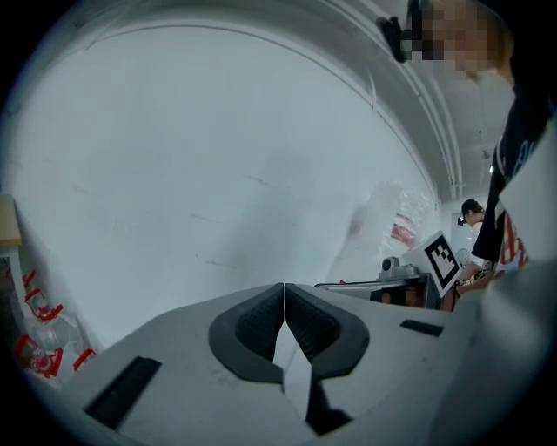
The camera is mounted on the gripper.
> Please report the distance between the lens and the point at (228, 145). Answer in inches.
15.8 in
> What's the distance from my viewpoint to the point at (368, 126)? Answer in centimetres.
70.6 cm
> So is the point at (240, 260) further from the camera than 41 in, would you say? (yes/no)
No
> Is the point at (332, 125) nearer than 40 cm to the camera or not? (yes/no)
No
